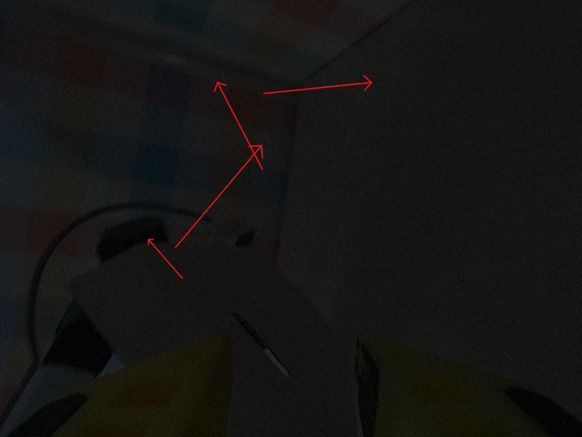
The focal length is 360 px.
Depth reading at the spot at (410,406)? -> 5.9 cm.
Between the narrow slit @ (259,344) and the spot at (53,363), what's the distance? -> 31.2 cm.
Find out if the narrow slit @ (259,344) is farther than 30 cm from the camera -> No.
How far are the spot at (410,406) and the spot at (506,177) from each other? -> 35.1 cm.
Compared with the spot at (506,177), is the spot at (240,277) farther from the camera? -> No.
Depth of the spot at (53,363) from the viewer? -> 36.0 cm.
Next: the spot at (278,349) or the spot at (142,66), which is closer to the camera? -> The spot at (278,349).
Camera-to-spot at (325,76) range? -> 74.1 cm.
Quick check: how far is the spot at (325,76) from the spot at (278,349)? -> 67.8 cm.
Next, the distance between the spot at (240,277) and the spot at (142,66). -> 71.6 cm.
